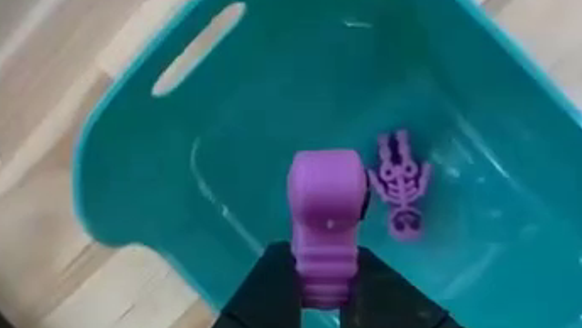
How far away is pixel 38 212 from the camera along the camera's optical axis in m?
0.203

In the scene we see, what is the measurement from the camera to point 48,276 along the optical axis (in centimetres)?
20.6

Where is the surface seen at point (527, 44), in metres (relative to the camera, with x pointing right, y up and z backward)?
(0.073, 0.037, -0.173)

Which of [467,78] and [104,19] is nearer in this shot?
[467,78]

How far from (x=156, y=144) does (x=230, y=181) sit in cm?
3.6

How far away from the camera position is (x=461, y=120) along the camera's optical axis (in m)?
0.175

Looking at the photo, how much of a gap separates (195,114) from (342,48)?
2.02 inches

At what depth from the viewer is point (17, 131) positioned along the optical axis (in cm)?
20.1

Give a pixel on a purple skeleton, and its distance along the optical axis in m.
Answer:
(400, 183), 0.171 m

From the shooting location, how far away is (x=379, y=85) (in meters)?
0.177

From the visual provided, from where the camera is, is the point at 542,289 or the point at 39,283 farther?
the point at 39,283

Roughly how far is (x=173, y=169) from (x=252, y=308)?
100 mm

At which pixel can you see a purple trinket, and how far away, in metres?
[323, 224], 0.087 metres

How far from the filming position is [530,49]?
0.567ft

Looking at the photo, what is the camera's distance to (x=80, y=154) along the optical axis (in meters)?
0.133

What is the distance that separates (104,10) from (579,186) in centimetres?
16.2

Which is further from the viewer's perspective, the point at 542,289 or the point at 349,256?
the point at 542,289

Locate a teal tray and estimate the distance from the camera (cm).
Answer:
(537, 188), 17.3 cm

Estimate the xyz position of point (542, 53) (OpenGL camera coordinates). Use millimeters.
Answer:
(77, 34, -172)

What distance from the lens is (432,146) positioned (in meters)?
0.178
